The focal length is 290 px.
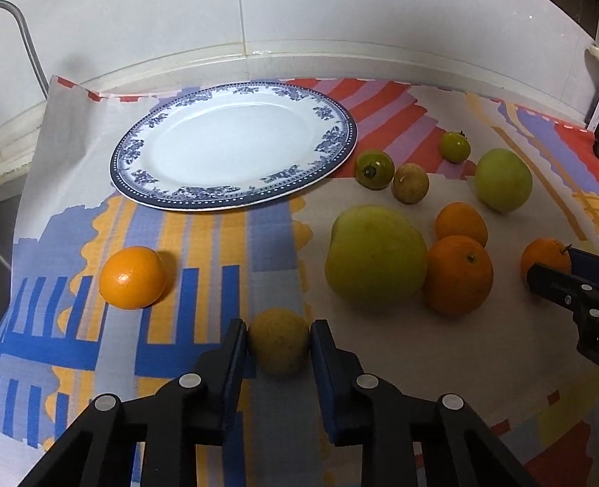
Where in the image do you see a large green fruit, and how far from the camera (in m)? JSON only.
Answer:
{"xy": [375, 261], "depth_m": 0.112}

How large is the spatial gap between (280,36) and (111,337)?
0.352m

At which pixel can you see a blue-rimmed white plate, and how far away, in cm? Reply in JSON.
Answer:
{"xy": [235, 144], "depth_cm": 22.8}

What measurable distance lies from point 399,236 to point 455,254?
35 millimetres

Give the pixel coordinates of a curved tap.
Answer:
(29, 42)

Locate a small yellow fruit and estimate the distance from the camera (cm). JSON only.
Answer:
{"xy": [279, 345], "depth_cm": 10.7}

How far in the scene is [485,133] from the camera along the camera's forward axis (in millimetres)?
281

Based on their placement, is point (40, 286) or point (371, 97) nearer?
point (40, 286)

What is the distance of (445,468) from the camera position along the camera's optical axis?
0.046 meters

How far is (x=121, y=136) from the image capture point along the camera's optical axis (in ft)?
0.858

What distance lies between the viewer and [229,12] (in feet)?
0.809

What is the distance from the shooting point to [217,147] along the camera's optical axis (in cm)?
22.7

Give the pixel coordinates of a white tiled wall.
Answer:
(328, 0)

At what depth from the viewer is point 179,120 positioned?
258 millimetres

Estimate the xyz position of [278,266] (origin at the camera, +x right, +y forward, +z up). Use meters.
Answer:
(-0.011, 0.157, -0.013)

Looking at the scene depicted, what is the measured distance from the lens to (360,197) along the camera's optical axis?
19.3 centimetres

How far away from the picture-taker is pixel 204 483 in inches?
3.34

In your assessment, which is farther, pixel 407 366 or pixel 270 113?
pixel 270 113

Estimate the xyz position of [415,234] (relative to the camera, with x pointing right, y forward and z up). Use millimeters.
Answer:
(52, 121, 4)

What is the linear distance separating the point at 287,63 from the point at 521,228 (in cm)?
30.4

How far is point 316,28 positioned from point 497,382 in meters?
0.381
